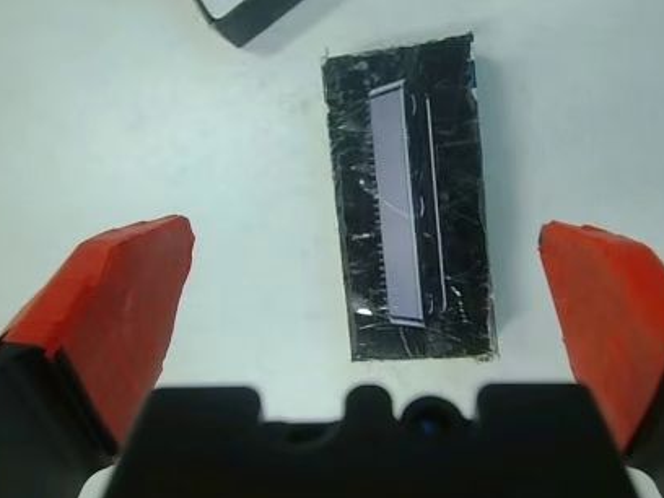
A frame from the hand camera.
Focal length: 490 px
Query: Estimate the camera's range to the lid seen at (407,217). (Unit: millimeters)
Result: 172 mm.
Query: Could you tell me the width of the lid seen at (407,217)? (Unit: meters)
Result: 0.053 m.
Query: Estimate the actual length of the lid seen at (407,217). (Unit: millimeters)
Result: 108 mm.
